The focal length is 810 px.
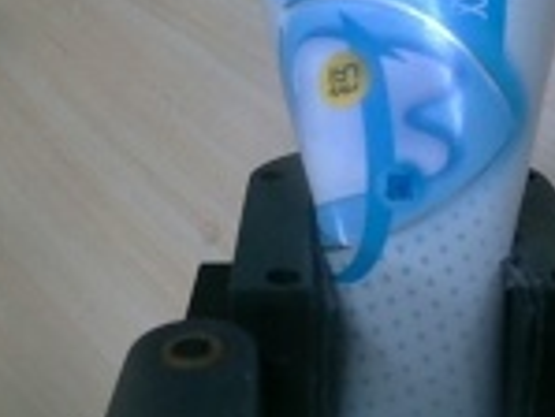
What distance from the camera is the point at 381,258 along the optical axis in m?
0.08

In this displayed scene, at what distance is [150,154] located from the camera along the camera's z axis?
22.7cm

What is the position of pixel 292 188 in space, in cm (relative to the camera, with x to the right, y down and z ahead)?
(0.2, -0.2, 9.5)

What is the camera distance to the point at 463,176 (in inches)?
3.19

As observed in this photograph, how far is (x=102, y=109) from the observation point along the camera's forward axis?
242mm

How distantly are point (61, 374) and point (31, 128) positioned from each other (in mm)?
79

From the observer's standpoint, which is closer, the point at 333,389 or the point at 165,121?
the point at 333,389

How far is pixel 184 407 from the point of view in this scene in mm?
63

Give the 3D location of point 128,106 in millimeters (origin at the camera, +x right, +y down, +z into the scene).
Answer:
(-43, -30, 237)

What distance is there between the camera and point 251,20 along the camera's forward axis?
0.22 metres

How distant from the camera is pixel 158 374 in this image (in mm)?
68

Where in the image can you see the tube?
(407, 5)

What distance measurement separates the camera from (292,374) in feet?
0.25

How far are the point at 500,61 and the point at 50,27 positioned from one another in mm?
213

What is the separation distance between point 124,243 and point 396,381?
0.15m

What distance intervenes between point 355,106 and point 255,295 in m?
0.02

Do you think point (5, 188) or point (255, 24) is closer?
point (255, 24)

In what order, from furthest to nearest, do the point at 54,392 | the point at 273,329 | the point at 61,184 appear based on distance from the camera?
the point at 61,184 > the point at 54,392 > the point at 273,329
